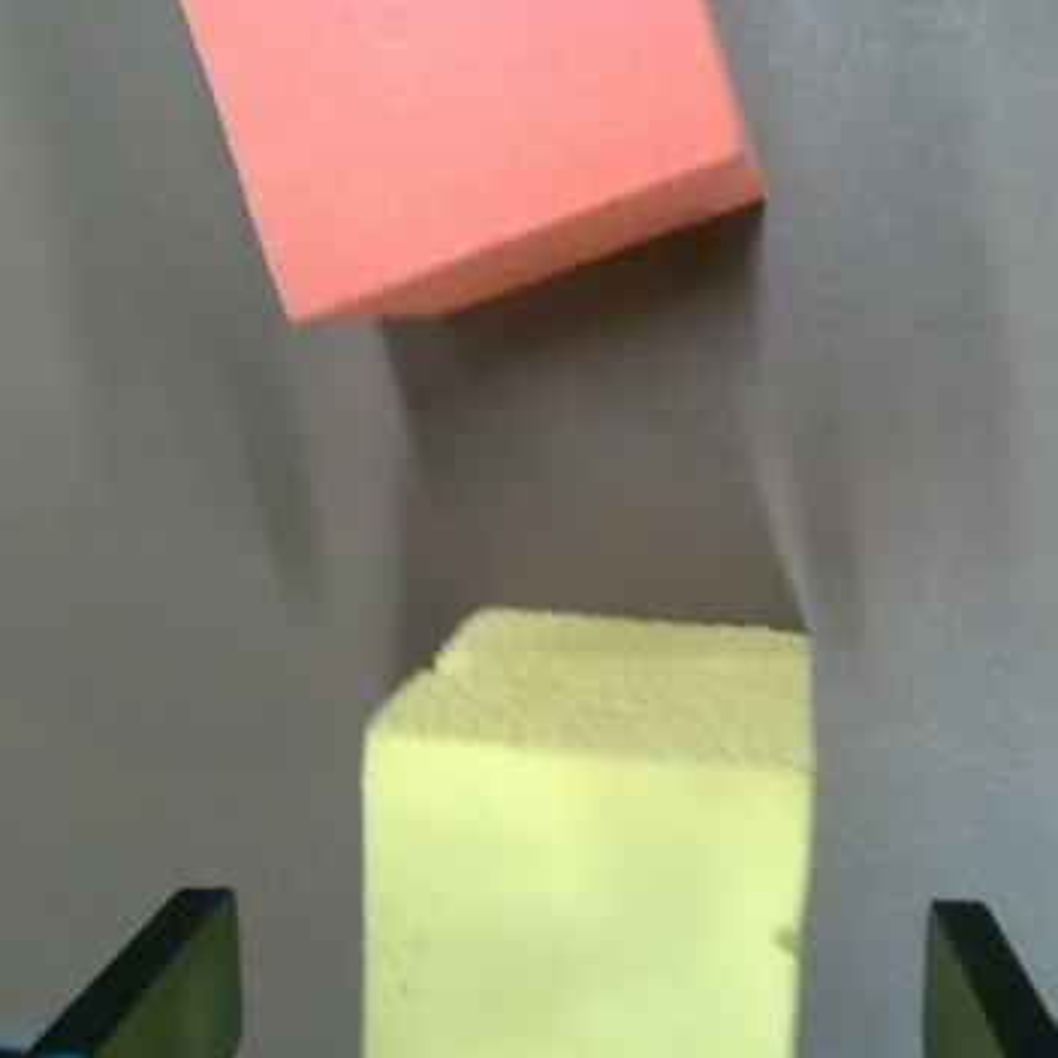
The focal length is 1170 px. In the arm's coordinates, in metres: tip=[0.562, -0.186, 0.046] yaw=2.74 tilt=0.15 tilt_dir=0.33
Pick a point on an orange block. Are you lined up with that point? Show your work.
Orange block: at (441, 37)
Where the gripper would land: (584, 960)
Offset right in the picture ≈ -0.010 m
Offset up in the picture ≈ 0.122 m
Picture right, in the arm's axes = (cos(yaw), sin(yaw)) = (cos(2.74), sin(2.74)) = (-0.920, 0.391)
Picture up, in the arm's axes = (-sin(yaw), cos(yaw)) = (-0.391, -0.920)
Move = offset right × picture right + offset up × picture up = -0.010 × (-0.920, 0.391) + 0.122 × (-0.391, -0.920) = (-0.039, -0.116) m
Target = tip + move = (0.562, -0.186) + (-0.039, -0.116) = (0.523, -0.302) m
Distance to move = √((-0.039)² + (-0.116)²) = 0.122 m
Lined up (within 0.02 m)? 0.122 ≥ 0.02, so no
